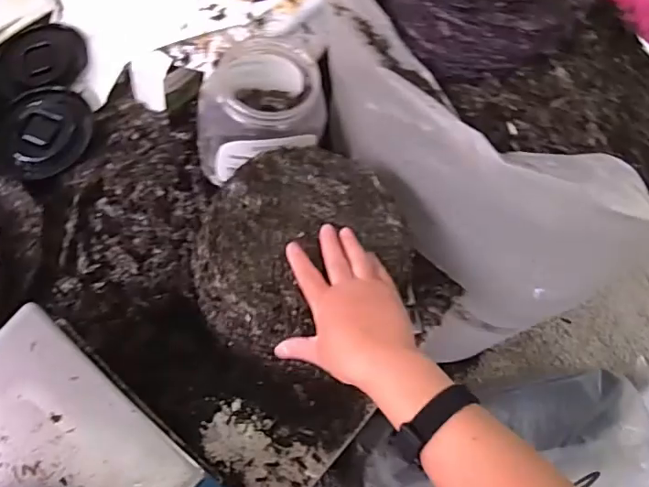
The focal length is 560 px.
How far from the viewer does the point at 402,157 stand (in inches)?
24.62

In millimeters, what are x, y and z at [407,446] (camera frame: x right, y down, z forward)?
(63, 148, 392)

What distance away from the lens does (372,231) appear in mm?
566

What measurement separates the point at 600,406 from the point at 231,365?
3.160 ft

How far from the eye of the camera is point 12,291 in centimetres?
58.5

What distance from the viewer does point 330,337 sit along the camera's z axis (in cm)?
47.8

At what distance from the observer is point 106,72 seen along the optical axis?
2.380 feet

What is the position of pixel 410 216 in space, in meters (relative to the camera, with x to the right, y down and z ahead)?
(0.108, -0.035, 0.704)

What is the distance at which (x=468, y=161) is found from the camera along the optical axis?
1.769 feet

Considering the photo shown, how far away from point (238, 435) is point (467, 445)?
353 millimetres

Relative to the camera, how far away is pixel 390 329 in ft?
1.497

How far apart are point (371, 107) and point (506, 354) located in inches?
41.94

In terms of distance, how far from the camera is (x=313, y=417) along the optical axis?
0.665 meters

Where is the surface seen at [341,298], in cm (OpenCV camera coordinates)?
(1.5, 4.7, 48.6)

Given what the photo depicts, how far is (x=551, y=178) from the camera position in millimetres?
499

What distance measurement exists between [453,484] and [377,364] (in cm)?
12.2
